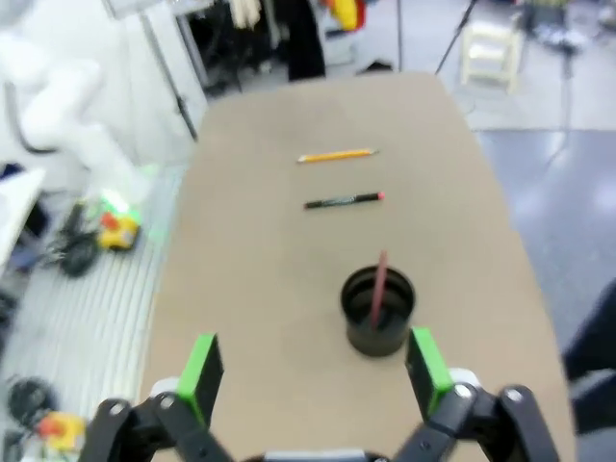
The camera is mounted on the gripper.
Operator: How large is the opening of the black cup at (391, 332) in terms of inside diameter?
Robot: About 7.5 centimetres
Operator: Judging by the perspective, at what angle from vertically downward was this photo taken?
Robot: About 38 degrees
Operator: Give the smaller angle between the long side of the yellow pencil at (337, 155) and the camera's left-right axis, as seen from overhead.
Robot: About 0 degrees
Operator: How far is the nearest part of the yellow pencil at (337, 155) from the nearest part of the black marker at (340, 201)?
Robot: About 10.6 centimetres
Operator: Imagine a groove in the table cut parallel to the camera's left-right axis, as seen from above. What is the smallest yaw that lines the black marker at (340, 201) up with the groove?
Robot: About 2 degrees
